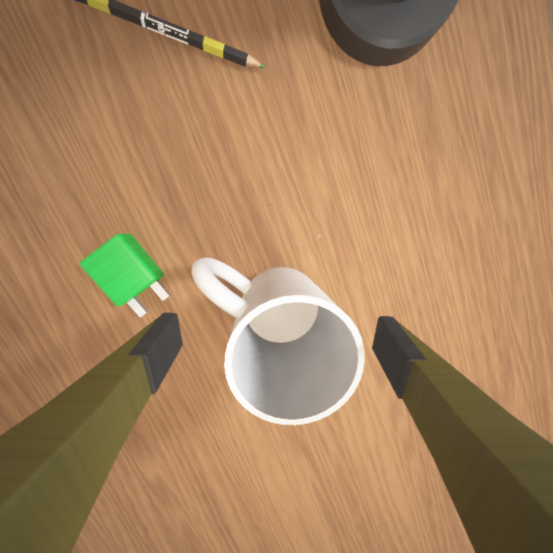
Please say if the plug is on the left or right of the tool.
Left, that's it.

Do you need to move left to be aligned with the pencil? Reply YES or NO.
YES

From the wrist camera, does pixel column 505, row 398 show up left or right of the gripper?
Right, as far as I can tell.

